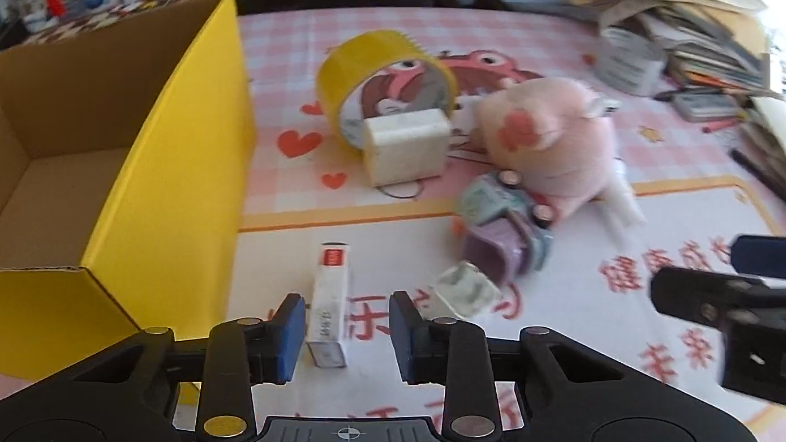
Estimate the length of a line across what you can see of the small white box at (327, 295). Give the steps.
True size ≈ 6.1 cm
Edges: (325, 368), (330, 243)
Size in the image = √((330 - 325)² + (368 - 243)²) = 125 px
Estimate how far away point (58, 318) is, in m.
0.113
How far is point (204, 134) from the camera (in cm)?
19.7
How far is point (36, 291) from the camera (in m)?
0.100
